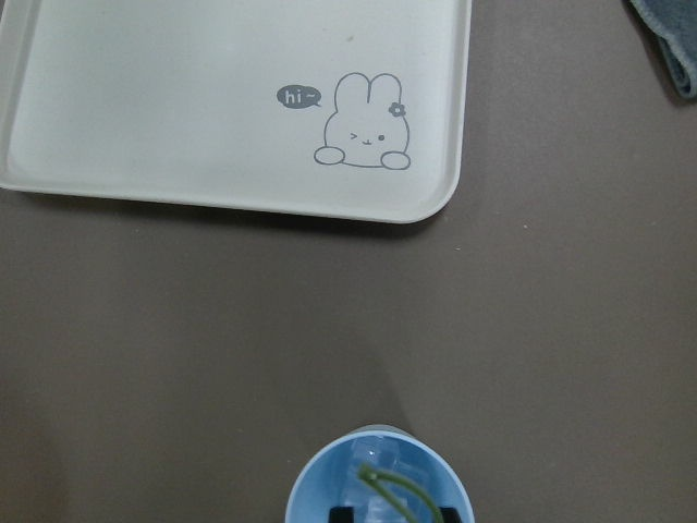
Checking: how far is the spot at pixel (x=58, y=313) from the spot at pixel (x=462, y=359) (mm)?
Straight line: 246 mm.
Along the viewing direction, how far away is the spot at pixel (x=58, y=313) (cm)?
Depth: 30.9 cm.
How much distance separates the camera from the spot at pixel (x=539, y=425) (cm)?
The spot at pixel (x=539, y=425) sits about 28.1 cm away.
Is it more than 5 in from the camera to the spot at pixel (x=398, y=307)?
Yes.
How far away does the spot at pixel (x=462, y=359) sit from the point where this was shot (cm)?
That's 28.9 cm.
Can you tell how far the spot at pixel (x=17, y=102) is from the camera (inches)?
13.1 in from the camera.
